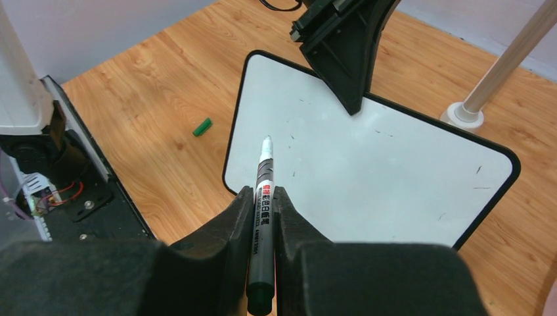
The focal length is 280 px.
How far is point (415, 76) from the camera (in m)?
0.55
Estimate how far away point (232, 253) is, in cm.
7.4
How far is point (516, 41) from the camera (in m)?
0.34
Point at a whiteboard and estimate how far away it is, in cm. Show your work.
Pixel: (389, 177)
Edge pixels: (234, 120), (482, 219)
Size in pixels = √((482 − 234)² + (219 − 120)²) = 267 px
Physical size ≈ 29.4 cm
Distance from the camera = focal length × physical size ÷ size in pixels = 280 × 29.4 ÷ 267 = 30.8 cm
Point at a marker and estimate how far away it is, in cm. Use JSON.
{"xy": [260, 291], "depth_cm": 9.1}
